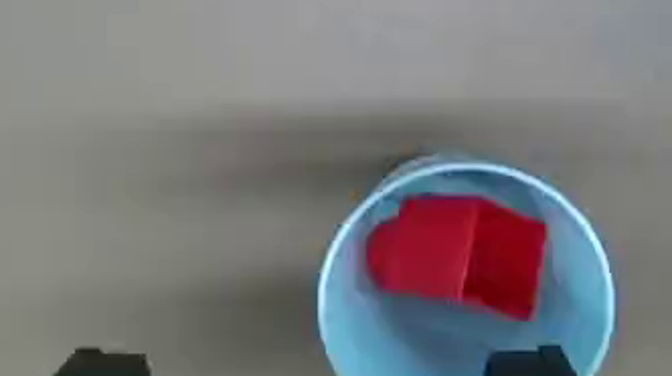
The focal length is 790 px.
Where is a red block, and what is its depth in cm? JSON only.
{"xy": [454, 247], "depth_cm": 23.0}
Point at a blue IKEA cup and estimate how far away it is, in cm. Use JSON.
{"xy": [409, 354], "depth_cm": 24.3}
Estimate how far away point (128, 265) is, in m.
0.28
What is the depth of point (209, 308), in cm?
28.7
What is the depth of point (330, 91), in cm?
27.7
